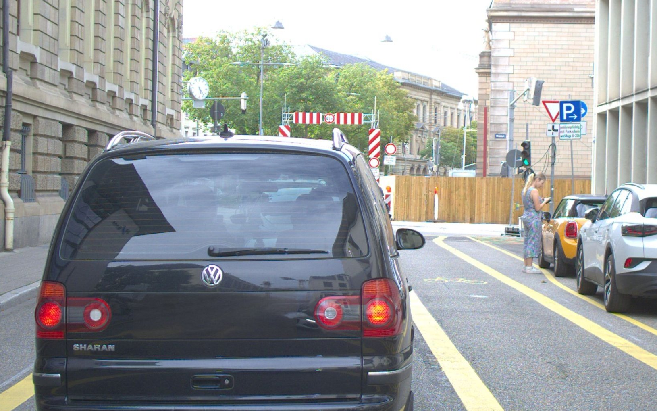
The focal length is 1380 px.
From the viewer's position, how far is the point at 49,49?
2876cm

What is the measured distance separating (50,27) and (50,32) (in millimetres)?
99

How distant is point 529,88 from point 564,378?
5419 cm

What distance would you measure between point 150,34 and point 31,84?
1732 centimetres

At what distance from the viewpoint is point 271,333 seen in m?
5.91

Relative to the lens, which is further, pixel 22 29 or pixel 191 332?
pixel 22 29

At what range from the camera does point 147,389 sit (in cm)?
586

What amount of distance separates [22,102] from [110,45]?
11.2 meters

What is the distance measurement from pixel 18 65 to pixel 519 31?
4152cm

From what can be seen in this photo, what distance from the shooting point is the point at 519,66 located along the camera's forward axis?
64.2 meters

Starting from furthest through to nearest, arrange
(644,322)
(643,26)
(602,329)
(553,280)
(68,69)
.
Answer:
(643,26) → (68,69) → (553,280) → (644,322) → (602,329)

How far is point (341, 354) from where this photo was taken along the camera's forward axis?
5870mm

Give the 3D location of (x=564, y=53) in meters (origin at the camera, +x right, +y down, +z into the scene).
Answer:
(10.96, -7.01, 63.95)

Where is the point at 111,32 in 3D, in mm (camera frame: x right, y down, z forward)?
(-5757, -4563, 36637)

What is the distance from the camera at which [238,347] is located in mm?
5868

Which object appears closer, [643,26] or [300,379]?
[300,379]

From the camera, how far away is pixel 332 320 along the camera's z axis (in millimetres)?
5905

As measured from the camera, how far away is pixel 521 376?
36.3 feet

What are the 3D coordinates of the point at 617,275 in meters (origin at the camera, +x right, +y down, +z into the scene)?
(3.66, 0.88, 17.48)

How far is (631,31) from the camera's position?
42584 millimetres

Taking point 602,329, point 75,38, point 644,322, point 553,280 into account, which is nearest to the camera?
point 602,329

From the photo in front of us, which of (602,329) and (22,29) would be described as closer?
(602,329)

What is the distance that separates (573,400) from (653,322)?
21.8 ft
